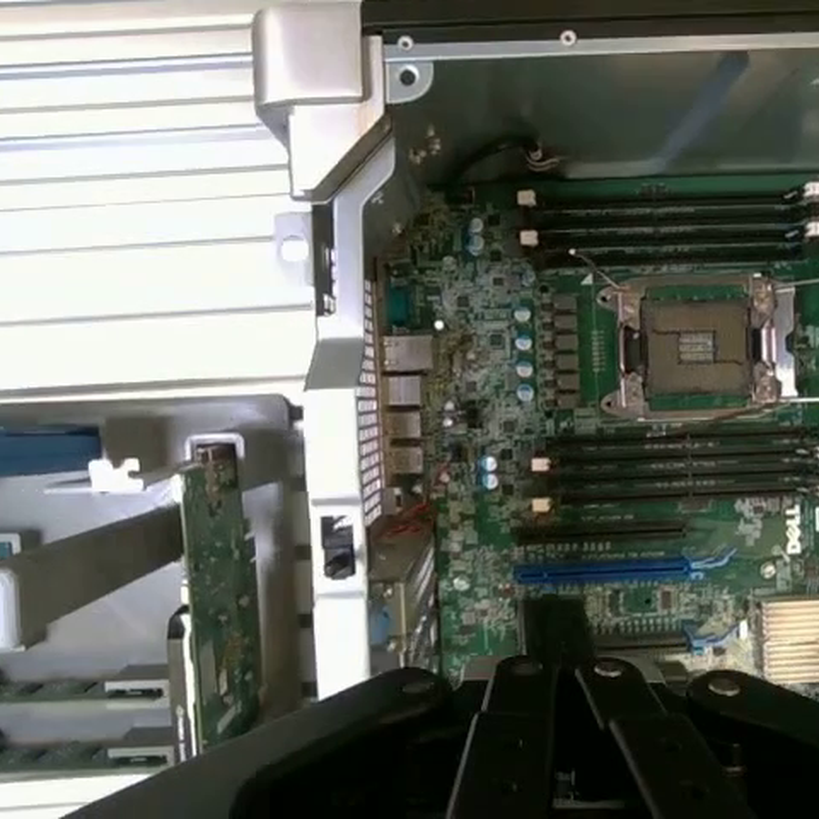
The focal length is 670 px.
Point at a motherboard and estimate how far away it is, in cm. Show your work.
Position in the image: (674, 396)
Opposite edges: (670, 179), (673, 662)
Size in pixels = √((673 - 670)² + (662 - 179)²) = 483 px
Physical size ≈ 25.8 cm
Distance = focal length × physical size / size in pixels = 670 × 25.8 / 483 = 35.8 cm
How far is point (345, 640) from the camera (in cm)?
20.8
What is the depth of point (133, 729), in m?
0.372
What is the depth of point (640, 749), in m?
0.083
